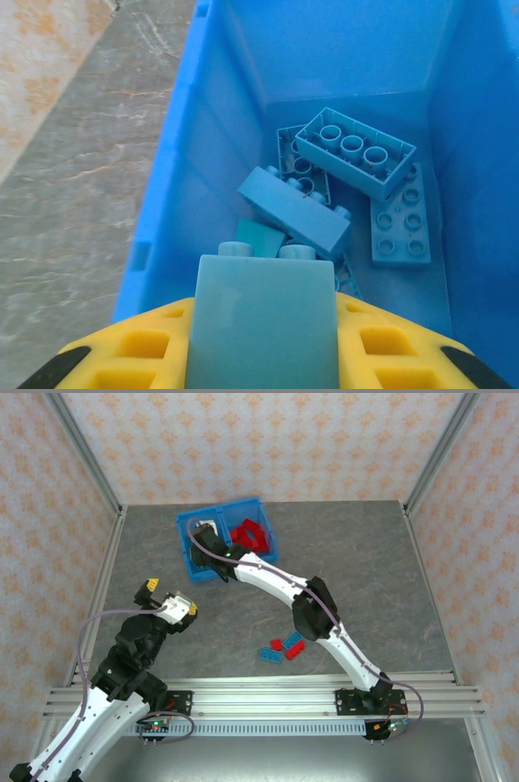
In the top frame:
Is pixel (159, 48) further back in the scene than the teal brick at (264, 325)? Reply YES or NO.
YES

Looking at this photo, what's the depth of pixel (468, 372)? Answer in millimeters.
55 millimeters

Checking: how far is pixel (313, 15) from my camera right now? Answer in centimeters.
19.5 centimeters

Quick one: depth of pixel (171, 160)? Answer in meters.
0.135 meters

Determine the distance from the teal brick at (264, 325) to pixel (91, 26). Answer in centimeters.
53.1 centimeters

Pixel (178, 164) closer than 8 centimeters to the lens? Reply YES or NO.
NO

